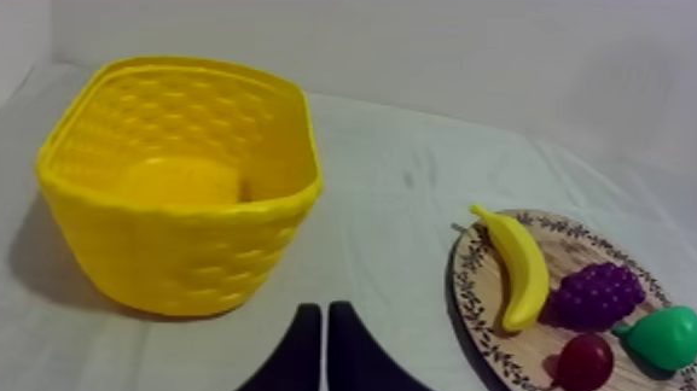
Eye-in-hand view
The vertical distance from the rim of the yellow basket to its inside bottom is 0.111m.
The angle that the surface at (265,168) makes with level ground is 73°.
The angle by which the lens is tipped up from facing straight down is 55°.
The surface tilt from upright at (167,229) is 4°.
